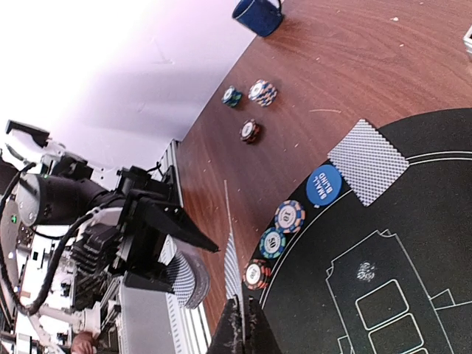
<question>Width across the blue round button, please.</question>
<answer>48 mm</answer>
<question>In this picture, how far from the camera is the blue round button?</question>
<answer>276 mm</answer>
